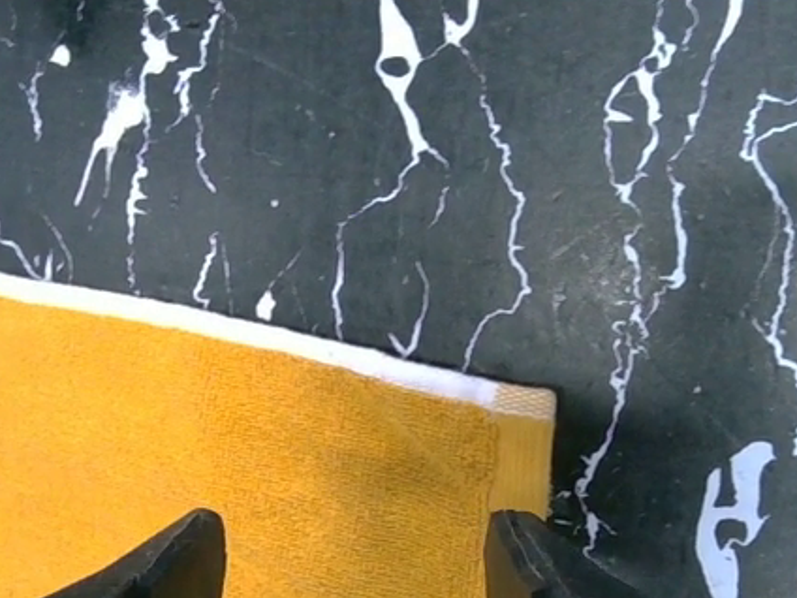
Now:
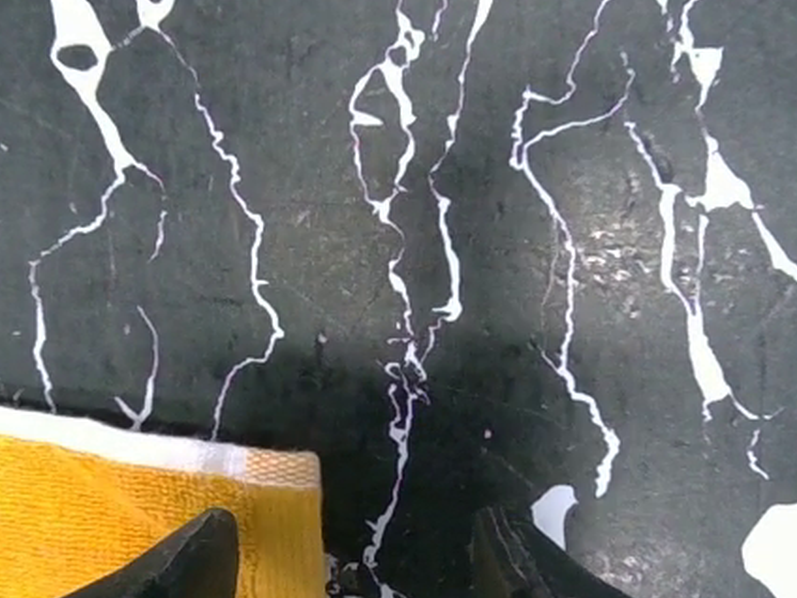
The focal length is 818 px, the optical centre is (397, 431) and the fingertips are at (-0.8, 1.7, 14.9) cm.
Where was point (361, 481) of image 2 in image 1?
[584, 420]
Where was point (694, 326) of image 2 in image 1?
out of view
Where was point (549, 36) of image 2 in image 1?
[787, 47]
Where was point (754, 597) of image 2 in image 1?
out of view
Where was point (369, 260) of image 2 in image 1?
[608, 233]
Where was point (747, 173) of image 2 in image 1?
out of view
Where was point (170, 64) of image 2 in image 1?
[464, 72]
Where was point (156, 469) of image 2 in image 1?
[423, 393]
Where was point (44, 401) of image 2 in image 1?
[335, 333]
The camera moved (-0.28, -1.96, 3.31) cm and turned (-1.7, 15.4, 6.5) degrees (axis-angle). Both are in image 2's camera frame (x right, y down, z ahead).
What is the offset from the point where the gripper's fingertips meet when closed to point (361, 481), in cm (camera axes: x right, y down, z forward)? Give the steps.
Same point in image 1: (584, 420)
Lens distortion: small
Without the rotation = (584, 420) rotated by (1.7, -15.4, -6.5) degrees = (358, 388)
Shift in y = 388 - 481 = -93 px
Pixels from centre = 388 - 431 = -43 px
Depth = (focal length * move down - pixels from centre * move ahead) / shift = (818 * (-1.96) - (-43) * 3.31) / (-93) = (-1603.28 - (-142.33)) / (-93) = -1460.95 / (-93) = 15.7 cm
Right of the camera = (x - centre x) * depth / focal length = (361 - 397) * 15.7 / 818 = -0.7 cm
Down from the camera = (y - centre y) * depth / focal length = (481 - 431) * 15.7 / 818 = 1.0 cm
From the fingertips = (right, down, depth) - fingertips = (-0.7, 1.0, 15.7) - (-0.8, 1.7, 14.9) = (0.1, -0.7, 0.8) cm
Between the fingers? maybe
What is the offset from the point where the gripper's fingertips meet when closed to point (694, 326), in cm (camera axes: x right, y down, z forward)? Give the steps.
Same point in image 1: out of view, so can't triangulate
Depth by eye: about 14.7 cm
Right of the camera = (x - centre x) * depth / focal length = (694 - 397) * 14.7 / 818 = 5.3 cm
Down from the camera = (y - centre y) * depth / focal length = (326 - 431) * 14.7 / 818 = -1.9 cm
From the fingertips = (right, down, depth) - fingertips = (5.3, -1.9, 14.7) - (-0.8, 1.7, 14.9) = (6.1, -3.6, -0.2) cm
Between the fingers? no
